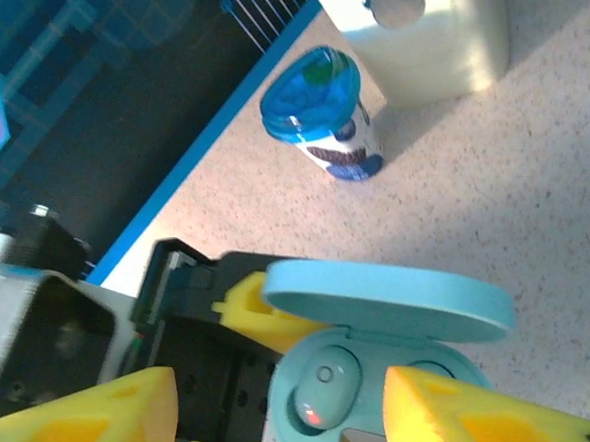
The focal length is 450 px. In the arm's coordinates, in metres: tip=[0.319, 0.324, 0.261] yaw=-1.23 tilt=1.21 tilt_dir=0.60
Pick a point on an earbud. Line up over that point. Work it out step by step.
Earbud: at (329, 386)
Going straight down, the gripper lands at: (350, 424)
Gap right in the image ≈ -0.003 m
Gap up in the image ≈ 0.010 m
Image right, in the arm's axes = (cos(yaw), sin(yaw)) = (cos(-1.23), sin(-1.23)) = (0.334, -0.942)
Image up, in the arm's axes = (-sin(yaw), cos(yaw)) = (0.942, 0.334)
Move = gap right * image right + gap up * image up = -0.003 * (0.334, -0.942) + 0.010 * (0.942, 0.334) = (0.008, 0.006) m
New position = tip + move = (0.319, 0.324) + (0.008, 0.006) = (0.327, 0.330) m
Length of the move = sqrt(0.008^2 + 0.006^2) = 0.010 m
Lined up before moving (within 0.02 m)? 0.010 < 0.02, so yes
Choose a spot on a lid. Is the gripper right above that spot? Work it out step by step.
Lid: at (403, 302)
Going straight down, the gripper lands at: (350, 424)
Gap right in the image ≈ 0.028 m
Gap up in the image ≈ 0.013 m
Image right, in the arm's axes = (cos(yaw), sin(yaw)) = (cos(-1.23), sin(-1.23)) = (0.334, -0.942)
Image up, in the arm's axes = (-sin(yaw), cos(yaw)) = (0.942, 0.334)
Move = gap right * image right + gap up * image up = 0.028 * (0.334, -0.942) + 0.013 * (0.942, 0.334) = (0.022, -0.022) m
New position = tip + move = (0.319, 0.324) + (0.022, -0.022) = (0.341, 0.302) m
Length of the move = sqrt(0.022^2 + (-0.022)^2) = 0.031 m
Lined up (within 0.02 m)? 0.031 >= 0.02, so no
